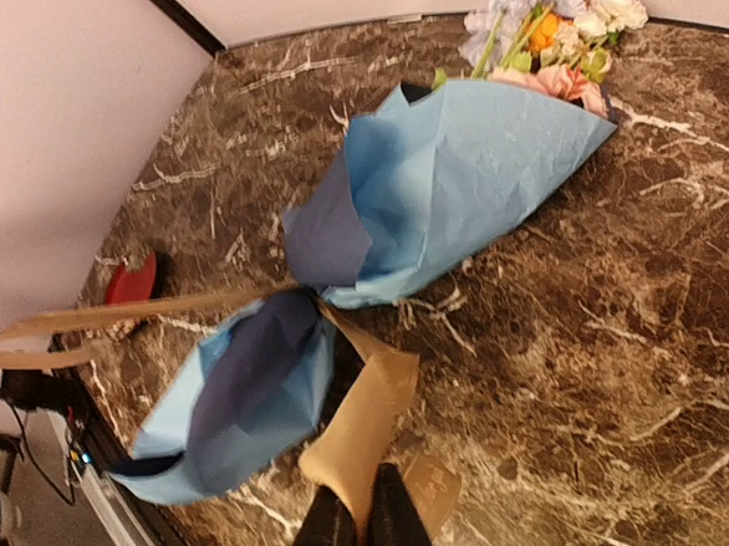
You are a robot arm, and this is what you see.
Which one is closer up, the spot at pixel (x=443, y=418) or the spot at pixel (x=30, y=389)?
Pretty sure it's the spot at pixel (x=443, y=418).
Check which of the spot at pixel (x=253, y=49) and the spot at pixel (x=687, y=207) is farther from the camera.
I'd go with the spot at pixel (x=253, y=49).
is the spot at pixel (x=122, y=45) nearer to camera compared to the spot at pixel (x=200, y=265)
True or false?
False.
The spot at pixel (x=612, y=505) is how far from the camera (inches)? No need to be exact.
It's roughly 9 in from the lens.
